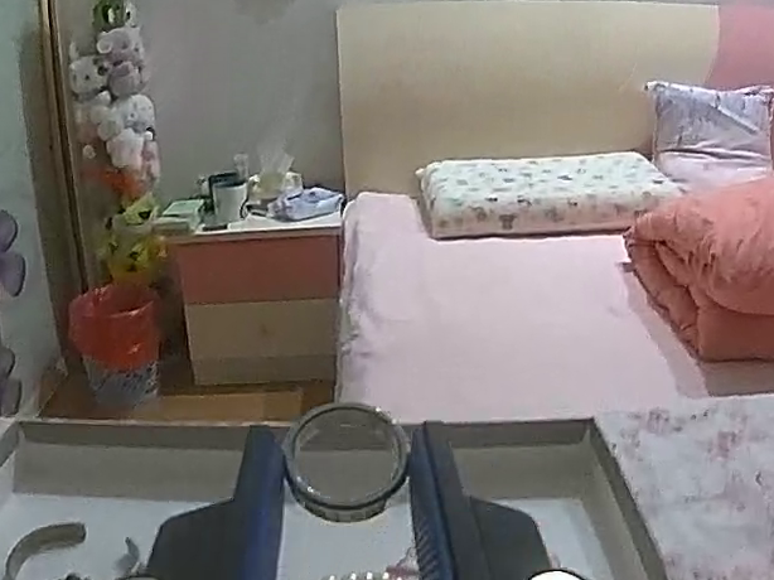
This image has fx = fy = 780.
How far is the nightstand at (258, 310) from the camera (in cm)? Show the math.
Actual span ≈ 47.7 cm
Edge pixels: (253, 214), (262, 382)
Span in the image = √((262 − 253)² + (382 − 214)²) = 168 px
Depth = focal length × actual span ÷ span in the image = 780 × 47.7 ÷ 168 = 221.5 cm
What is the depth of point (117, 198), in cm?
224.1
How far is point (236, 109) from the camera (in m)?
2.33
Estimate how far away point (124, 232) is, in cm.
220.1
